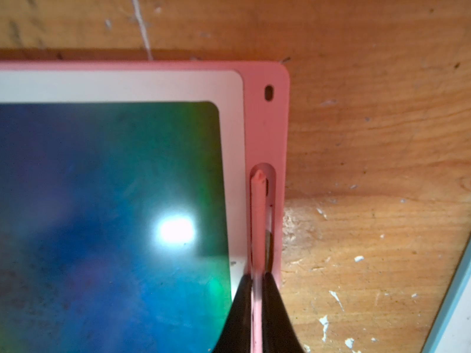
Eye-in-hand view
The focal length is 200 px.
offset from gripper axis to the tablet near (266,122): right: 0 centimetres and up: 7 centimetres
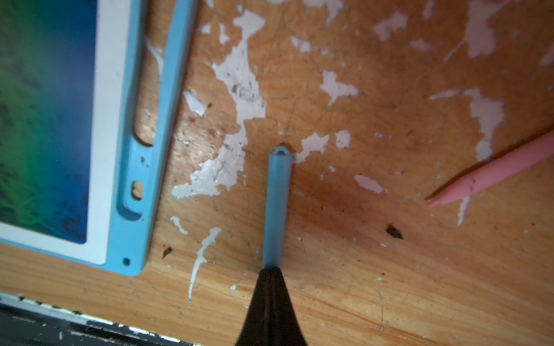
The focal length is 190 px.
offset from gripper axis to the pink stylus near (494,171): right: 9 centimetres and up: 5 centimetres
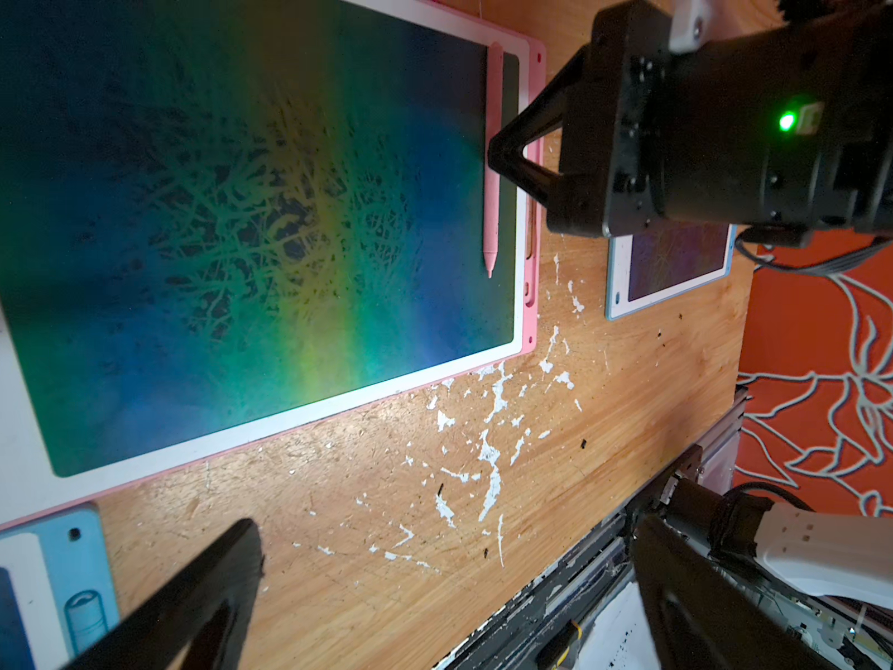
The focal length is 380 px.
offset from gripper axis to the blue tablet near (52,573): left: 14 centimetres and down: 5 centimetres
